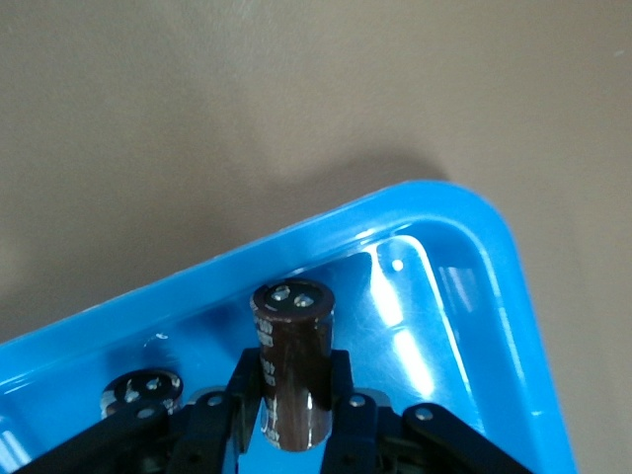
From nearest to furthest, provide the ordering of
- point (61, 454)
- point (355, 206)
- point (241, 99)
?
point (61, 454)
point (355, 206)
point (241, 99)

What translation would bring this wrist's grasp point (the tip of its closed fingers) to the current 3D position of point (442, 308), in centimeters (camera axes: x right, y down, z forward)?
(6.5, -3.3, 0.5)

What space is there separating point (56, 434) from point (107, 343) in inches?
3.14

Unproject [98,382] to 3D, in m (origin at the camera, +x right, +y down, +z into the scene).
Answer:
(-0.097, 0.062, 0.167)

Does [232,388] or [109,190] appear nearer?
[232,388]

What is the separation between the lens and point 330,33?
145 mm

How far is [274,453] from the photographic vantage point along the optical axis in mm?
181

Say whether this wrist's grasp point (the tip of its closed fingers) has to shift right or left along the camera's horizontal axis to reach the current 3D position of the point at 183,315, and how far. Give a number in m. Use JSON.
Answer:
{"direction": "left", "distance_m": 0.037}

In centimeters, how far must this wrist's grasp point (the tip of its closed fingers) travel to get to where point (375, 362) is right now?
3.8

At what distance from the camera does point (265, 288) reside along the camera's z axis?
0.136m

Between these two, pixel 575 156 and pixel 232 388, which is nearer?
pixel 232 388

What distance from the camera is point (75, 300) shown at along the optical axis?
0.160 metres

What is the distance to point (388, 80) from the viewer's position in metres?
0.150

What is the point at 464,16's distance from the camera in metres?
0.147

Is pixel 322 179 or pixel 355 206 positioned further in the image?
pixel 322 179

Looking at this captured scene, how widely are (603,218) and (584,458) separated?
12.8cm

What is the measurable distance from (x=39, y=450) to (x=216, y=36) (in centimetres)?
19.5

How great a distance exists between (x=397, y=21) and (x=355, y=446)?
146 mm

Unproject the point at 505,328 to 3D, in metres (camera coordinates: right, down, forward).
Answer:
(0.069, 0.032, 0.141)

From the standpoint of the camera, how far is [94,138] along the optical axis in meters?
0.147

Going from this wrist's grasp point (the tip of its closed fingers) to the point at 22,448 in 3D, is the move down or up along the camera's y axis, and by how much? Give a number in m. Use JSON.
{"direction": "down", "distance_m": 0.030}

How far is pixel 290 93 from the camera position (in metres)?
0.149

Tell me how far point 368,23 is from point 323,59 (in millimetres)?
22

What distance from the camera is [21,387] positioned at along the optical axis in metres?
0.165

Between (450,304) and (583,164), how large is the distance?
0.083 meters

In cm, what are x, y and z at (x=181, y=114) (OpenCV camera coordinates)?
(-5.3, -4.9, 14.7)

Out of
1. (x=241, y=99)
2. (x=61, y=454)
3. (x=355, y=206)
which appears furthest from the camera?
(x=241, y=99)
